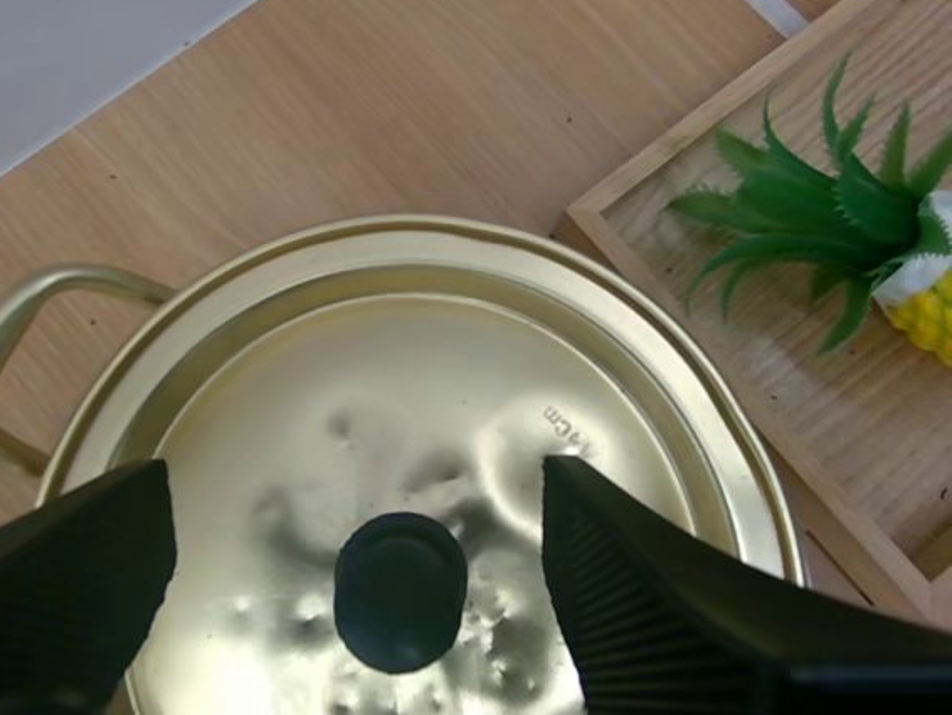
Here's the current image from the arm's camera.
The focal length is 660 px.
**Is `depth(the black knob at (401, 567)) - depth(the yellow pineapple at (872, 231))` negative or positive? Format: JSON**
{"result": "negative"}

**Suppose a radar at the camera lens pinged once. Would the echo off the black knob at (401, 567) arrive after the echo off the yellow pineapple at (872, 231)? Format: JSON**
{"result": "no"}

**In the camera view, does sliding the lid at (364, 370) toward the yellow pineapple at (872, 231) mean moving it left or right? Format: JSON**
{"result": "right"}

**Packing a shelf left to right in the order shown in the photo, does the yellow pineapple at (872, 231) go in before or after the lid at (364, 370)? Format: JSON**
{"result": "after"}

